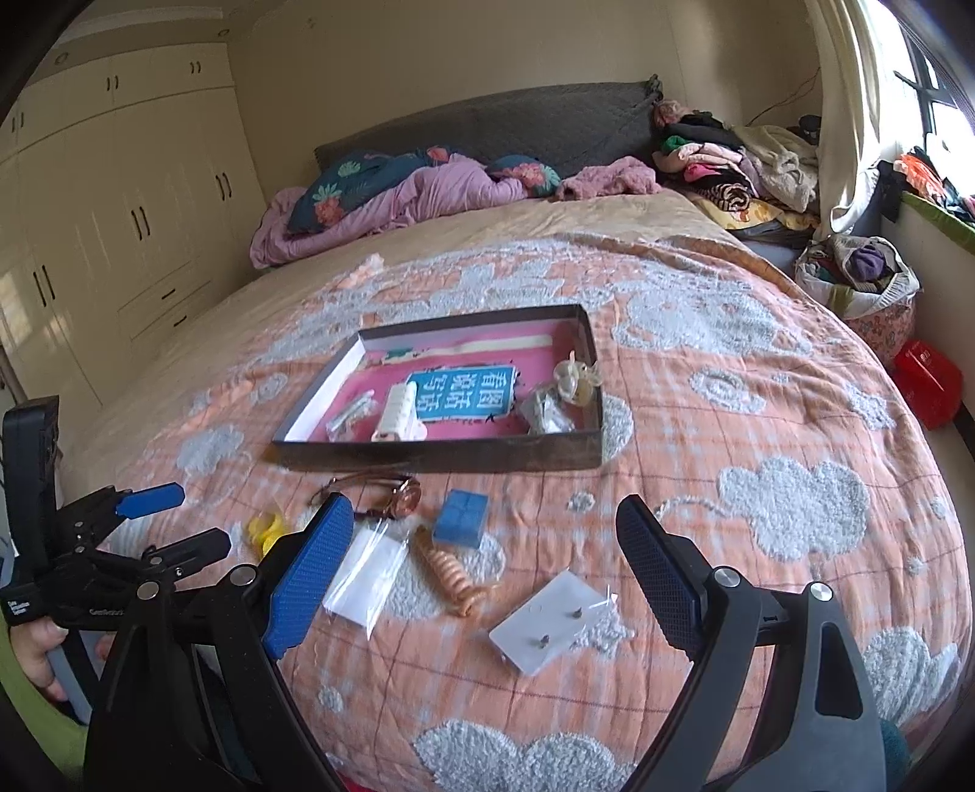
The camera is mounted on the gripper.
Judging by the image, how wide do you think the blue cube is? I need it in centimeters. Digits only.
3.0
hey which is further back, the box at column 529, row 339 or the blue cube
box
